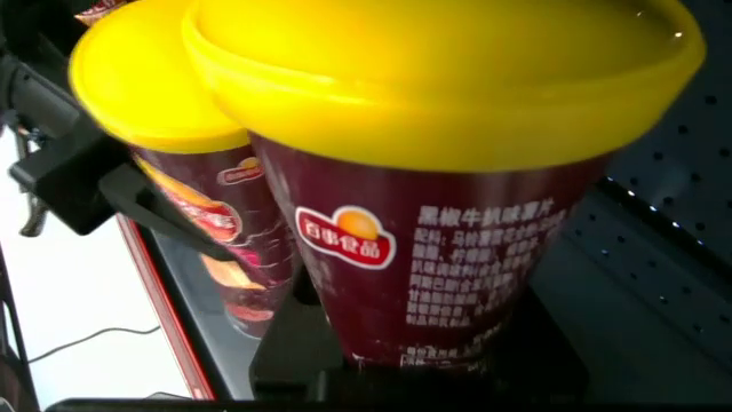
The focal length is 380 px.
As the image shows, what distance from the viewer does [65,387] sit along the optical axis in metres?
1.123

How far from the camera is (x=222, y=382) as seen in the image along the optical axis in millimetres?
268

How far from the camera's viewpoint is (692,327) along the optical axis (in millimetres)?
221

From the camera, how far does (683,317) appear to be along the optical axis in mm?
223

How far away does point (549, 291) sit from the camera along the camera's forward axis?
282mm
